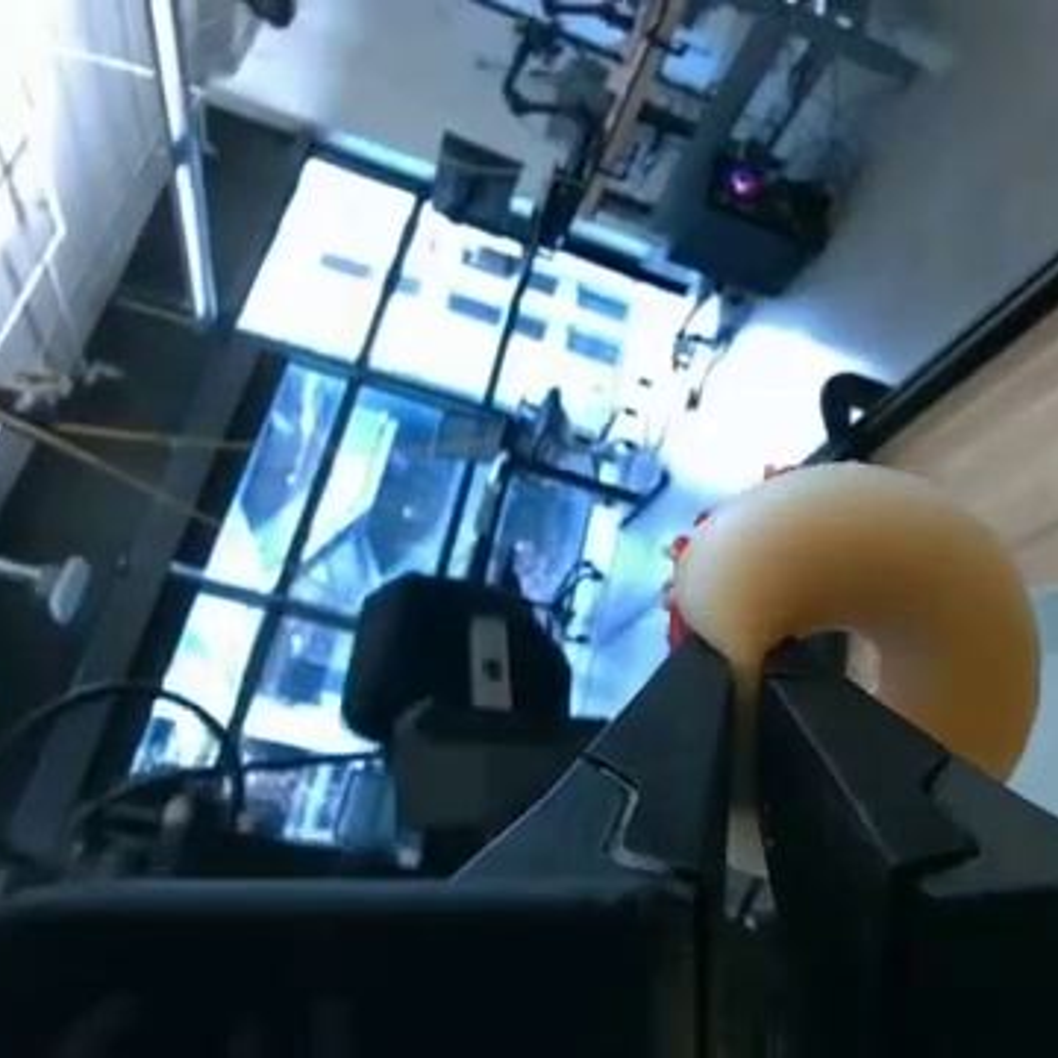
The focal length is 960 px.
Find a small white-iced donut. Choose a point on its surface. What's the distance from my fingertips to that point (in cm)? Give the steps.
Where the fingertips would meet: pixel (758, 684), depth ≈ 10.9 cm
Small white-iced donut: pixel (836, 553), depth ≈ 10.3 cm
Ahead = object depth − fingertip depth = 10.3 − 10.9 = -0.6 cm
Right of the fingertips ≈ 0.8 cm
Down from the fingertips ≈ -1.5 cm
Distance = √(ahead² + right² + down²) = √((-0.6)² + 0.8² + (-1.5)²) = 1.8 cm
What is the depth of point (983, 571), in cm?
10.6
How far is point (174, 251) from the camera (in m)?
4.583
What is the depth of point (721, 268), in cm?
364.7
